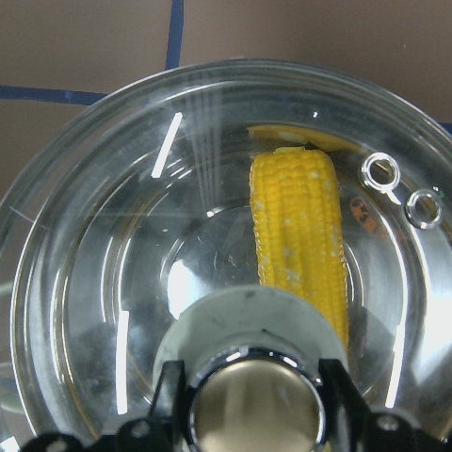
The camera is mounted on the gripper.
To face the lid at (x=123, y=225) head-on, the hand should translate 0.067 m to the left and 0.047 m up.
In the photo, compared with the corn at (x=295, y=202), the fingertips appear lower.
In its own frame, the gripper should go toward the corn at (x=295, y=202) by 0.028 m to the right and 0.062 m up.
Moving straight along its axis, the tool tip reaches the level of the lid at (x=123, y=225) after 0.099 m.
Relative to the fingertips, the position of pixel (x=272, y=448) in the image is lower.
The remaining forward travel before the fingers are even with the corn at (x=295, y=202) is 0.079 m.
